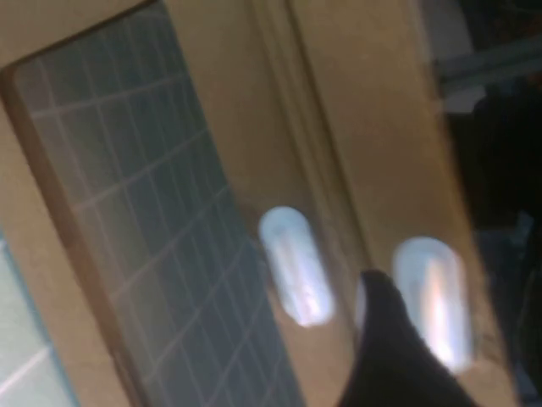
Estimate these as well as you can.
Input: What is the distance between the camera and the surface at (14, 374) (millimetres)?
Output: About 221 millimetres
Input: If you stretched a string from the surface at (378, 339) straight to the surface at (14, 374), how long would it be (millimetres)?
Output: About 196 millimetres
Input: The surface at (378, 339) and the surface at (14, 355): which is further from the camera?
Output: The surface at (14, 355)
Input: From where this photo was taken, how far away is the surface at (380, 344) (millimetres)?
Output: About 77 millimetres
